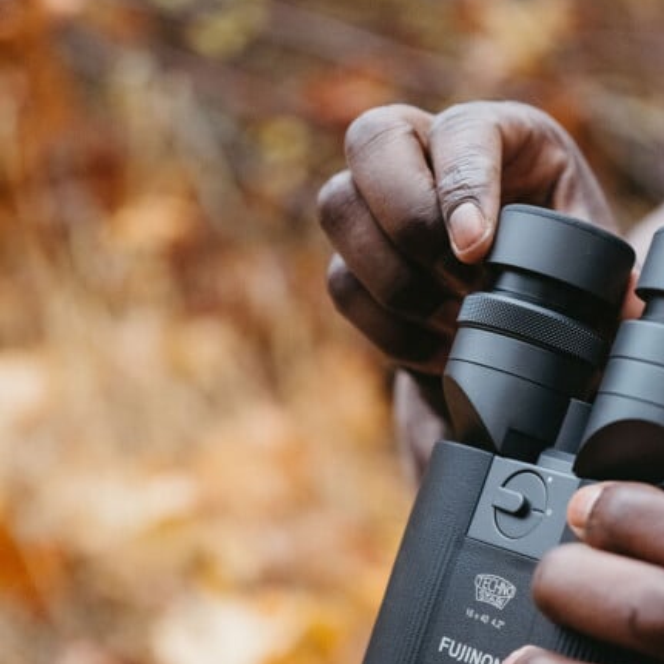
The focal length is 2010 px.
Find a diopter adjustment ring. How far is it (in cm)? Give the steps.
Pixel: (532, 325)
Opposite edges: (462, 302), (606, 350)
Apparent size = sqrt((606 - 462)**2 + (350 - 302)**2) = 152 px
Actual size ~ 4.0 cm
Depth = focal length * actual size / apparent size = 2010 * 4.0 / 152 = 52.9 cm
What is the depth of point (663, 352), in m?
0.51
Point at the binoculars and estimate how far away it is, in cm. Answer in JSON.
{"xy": [496, 538], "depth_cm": 52.5}
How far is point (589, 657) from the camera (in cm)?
49.8
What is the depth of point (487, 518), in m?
0.53
